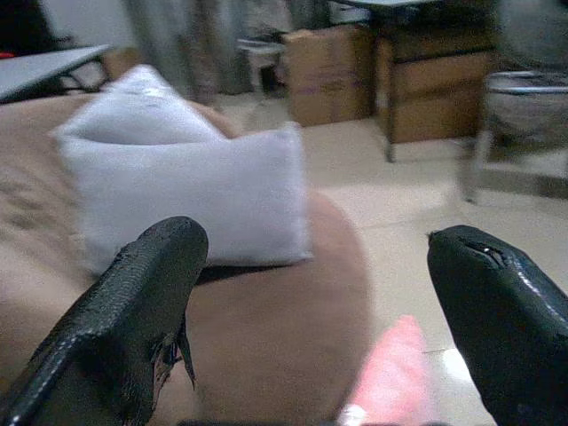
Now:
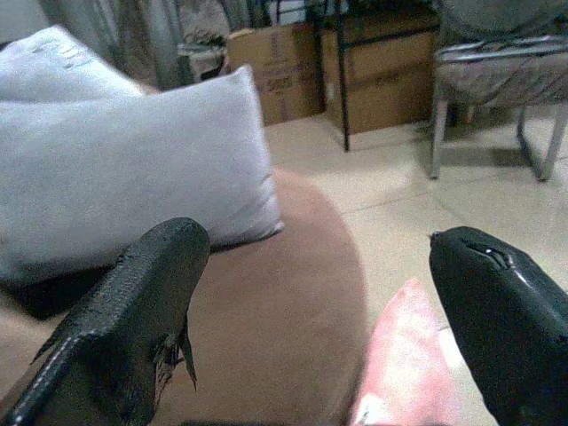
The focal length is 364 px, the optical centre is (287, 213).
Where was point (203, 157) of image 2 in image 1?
[252, 200]
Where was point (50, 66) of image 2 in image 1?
[141, 106]
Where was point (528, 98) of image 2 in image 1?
out of view
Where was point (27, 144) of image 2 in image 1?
[125, 181]
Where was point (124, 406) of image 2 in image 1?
on the gripper
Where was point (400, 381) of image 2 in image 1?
[381, 398]
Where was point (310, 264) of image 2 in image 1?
[327, 292]
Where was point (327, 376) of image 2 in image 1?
[326, 385]
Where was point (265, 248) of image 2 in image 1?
[293, 274]
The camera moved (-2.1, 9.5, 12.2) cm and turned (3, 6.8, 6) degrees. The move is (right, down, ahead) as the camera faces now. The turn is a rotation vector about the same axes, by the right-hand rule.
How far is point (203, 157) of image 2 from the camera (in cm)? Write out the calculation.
In image 1: (252, 200)
Lens distortion: small
Corrected for the turn = (252, 200) rotated by (-3, -6.8, -6) degrees = (208, 225)
Parallax in y = 225 - 157 = 68 px
Pixels from centre = 225 - 213 = 12 px
Depth = (focal length * move down - pixels from centre * move ahead) / parallax = (364 * 9.5 - 12 * 12.2) / 68 = (3458 - 146.4) / 68 = 3311.6 / 68 = 48.7 cm
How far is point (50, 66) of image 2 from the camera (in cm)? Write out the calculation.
In image 1: (141, 106)
Lens distortion: small
Corrected for the turn = (141, 106) rotated by (-3, -6.8, -6) degrees = (80, 140)
Parallax in y = 140 - 66 = 74 px
Pixels from centre = 140 - 213 = -73 px
Depth = (focal length * move down - pixels from centre * move ahead) / parallax = (364 * 9.5 - (-73) * 12.2) / 74 = (3458 - (-890.6)) / 74 = 4348.6 / 74 = 58.8 cm
